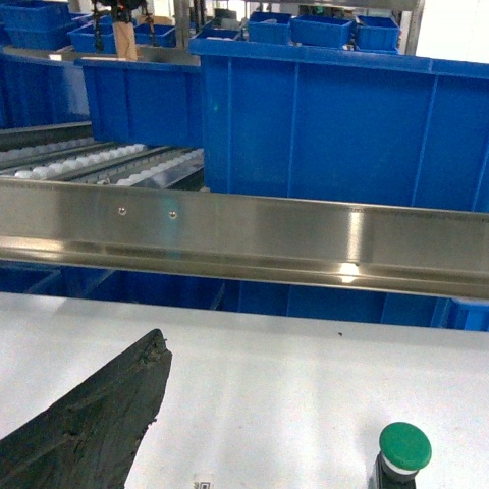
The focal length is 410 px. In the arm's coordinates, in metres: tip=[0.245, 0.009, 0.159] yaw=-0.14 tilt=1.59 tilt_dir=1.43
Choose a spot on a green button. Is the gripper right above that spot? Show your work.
Green button: at (404, 448)
Spot straight below the gripper: below the picture
Offset right in the picture ≈ 0.070 m
Offset up in the picture ≈ 0.111 m
Picture right, in the arm's axes = (cos(yaw), sin(yaw)) = (cos(-0.14), sin(-0.14)) = (0.990, -0.140)
Picture up, in the arm's axes = (-sin(yaw), cos(yaw)) = (0.140, 0.990)
Move = offset right × picture right + offset up × picture up = 0.070 × (0.990, -0.140) + 0.111 × (0.140, 0.990) = (0.085, 0.100) m
Target = tip + move = (0.245, 0.009) + (0.085, 0.100) = (0.330, 0.109) m
Distance to move = √(0.085² + 0.100²) = 0.131 m
Lined up (within 0.02 m)? 0.131 ≥ 0.02, so no
